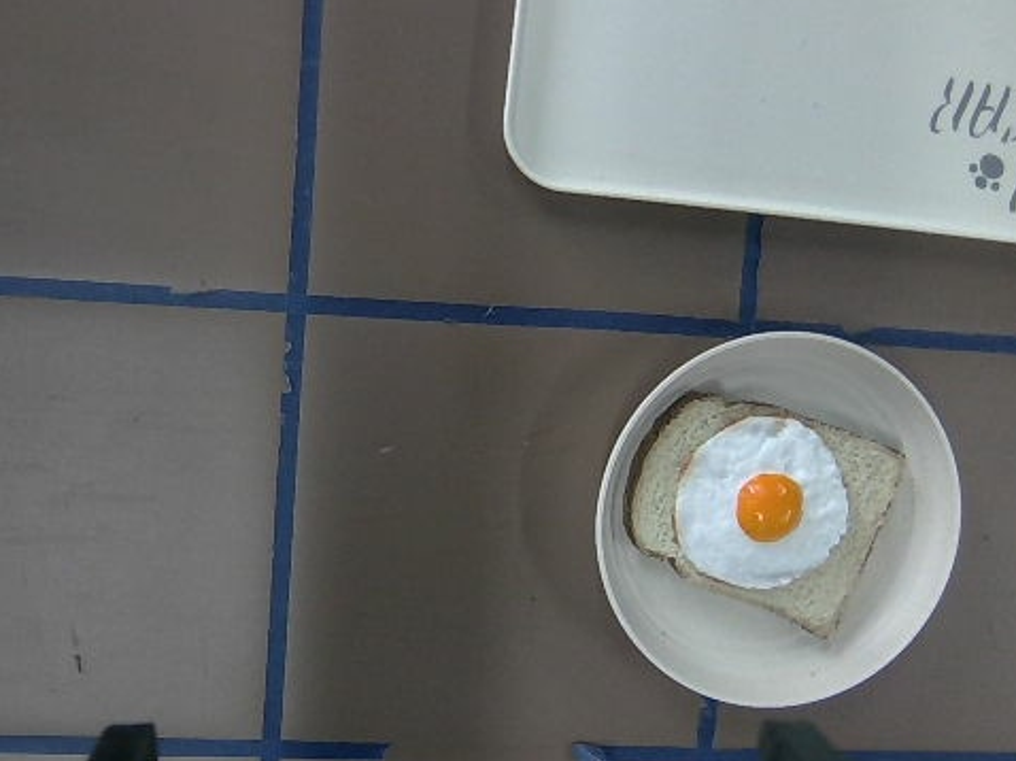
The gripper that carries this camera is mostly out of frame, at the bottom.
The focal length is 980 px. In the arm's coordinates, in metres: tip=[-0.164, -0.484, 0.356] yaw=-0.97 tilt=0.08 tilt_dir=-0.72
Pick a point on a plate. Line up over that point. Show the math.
Plate: at (723, 647)
Spot straight below the gripper: (343, 446)
Error right in the picture ≈ 0.206 m
Error up in the picture ≈ -0.113 m
Picture right, in the arm's axes = (cos(yaw), sin(yaw)) = (cos(-0.97), sin(-0.97)) = (0.565, -0.825)
Picture up, in the arm's axes = (-sin(yaw), cos(yaw)) = (0.825, 0.565)
Move = error right × picture right + error up × picture up = 0.206 × (0.565, -0.825) + (-0.113) × (0.825, 0.565) = (0.023, -0.234) m
Goal = tip + move = (-0.164, -0.484) + (0.023, -0.234) = (-0.141, -0.718) m
Length of the move = √(0.023² + (-0.234)²) = 0.235 m
Lined up before moving (within 0.02 m)? 0.235 ≥ 0.02, so no
